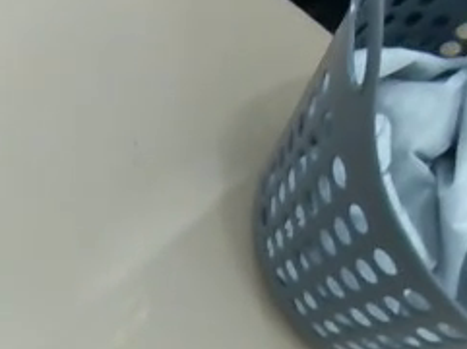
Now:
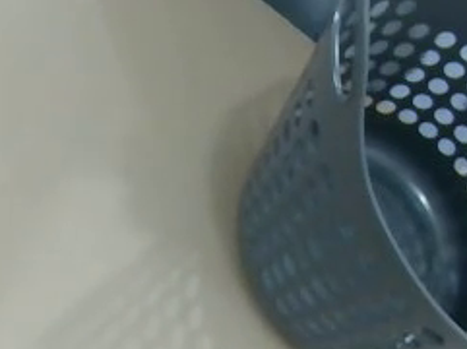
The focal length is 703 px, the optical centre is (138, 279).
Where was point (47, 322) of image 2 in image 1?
[56, 319]
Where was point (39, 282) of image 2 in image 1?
[48, 278]
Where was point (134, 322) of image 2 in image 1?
[146, 319]
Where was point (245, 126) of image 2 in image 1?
[259, 119]
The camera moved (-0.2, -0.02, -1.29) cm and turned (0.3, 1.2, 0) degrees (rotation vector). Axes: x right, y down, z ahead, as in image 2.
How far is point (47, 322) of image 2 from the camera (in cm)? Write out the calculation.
Match in image 1: (56, 319)
Lens distortion: small
With the camera's turn undone = (56, 319) rotated by (-0.3, -1.2, 0) degrees = (41, 323)
Shift in x = 41 - 47 = -6 px, too small to triangulate
Estimated depth ≈ 44.7 cm
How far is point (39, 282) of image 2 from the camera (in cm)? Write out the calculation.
Match in image 1: (48, 278)
Lens distortion: small
With the camera's turn undone = (48, 278) rotated by (-0.3, -1.2, 0) degrees = (33, 282)
Shift in x = 33 - 39 = -6 px, too small to triangulate
Estimated depth ≈ 45.2 cm
